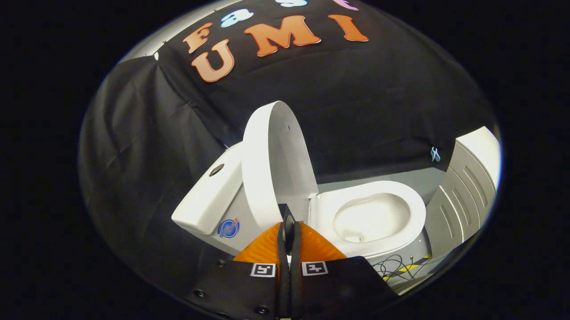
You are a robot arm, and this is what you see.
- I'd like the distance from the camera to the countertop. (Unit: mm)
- This photo doesn't show any countertop.
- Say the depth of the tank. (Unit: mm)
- Its depth is about 255 mm.
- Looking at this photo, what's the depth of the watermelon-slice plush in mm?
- No watermelon-slice plush in view, so I can't say.
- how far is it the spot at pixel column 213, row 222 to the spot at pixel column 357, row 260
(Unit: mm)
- About 249 mm, straight-line.
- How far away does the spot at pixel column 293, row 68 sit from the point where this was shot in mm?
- I'd say 693 mm.
